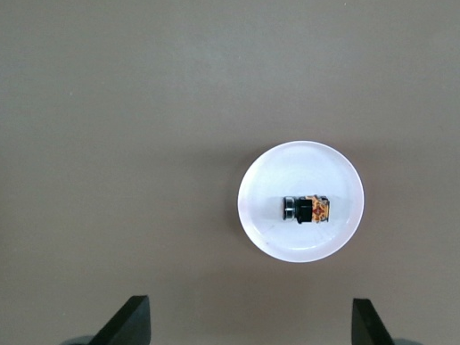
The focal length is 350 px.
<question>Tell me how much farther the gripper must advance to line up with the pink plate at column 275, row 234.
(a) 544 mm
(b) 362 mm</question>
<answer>b</answer>
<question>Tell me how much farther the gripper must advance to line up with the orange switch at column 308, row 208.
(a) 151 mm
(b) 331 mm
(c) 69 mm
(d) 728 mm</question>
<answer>b</answer>
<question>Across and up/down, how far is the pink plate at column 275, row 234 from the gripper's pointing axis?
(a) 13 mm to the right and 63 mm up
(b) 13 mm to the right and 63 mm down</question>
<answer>b</answer>
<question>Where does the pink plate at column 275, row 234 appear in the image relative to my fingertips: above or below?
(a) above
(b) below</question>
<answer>a</answer>
